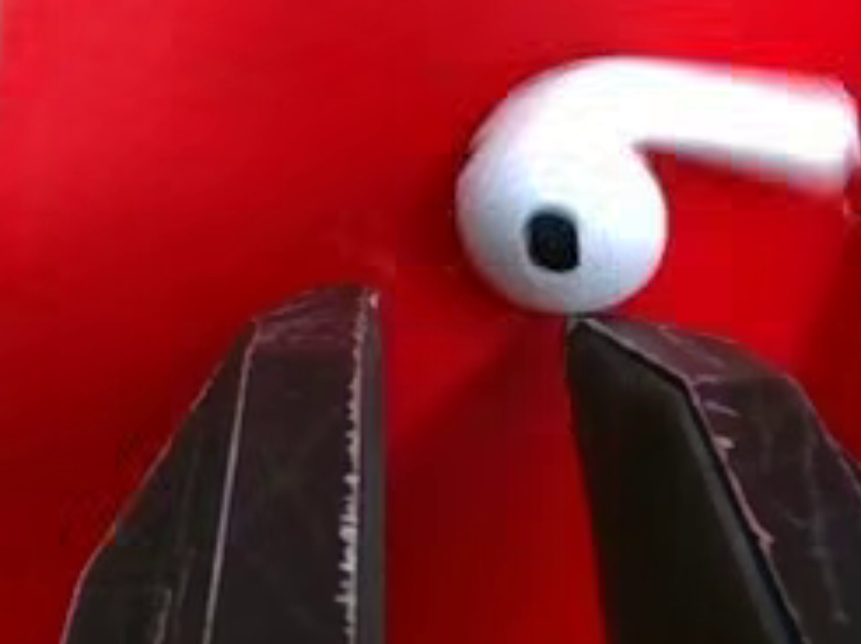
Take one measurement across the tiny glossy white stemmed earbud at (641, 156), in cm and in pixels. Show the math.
True size ≈ 2.8 cm
Edge pixels: (466, 248), (795, 77)
Size in the image = √((795 - 466)² + (248 - 77)²) = 371 px
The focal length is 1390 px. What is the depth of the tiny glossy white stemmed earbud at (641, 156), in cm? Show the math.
Depth = focal length × true size / size in the image = 1390 × 2.8 / 371 = 10.5 cm
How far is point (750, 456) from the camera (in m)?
0.07
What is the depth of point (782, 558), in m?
0.07
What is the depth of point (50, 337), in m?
0.10
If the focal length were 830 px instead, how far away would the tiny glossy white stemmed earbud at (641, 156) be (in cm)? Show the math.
Depth = focal length × true size / size in the image = 830 × 2.8 / 371 = 6.3 cm
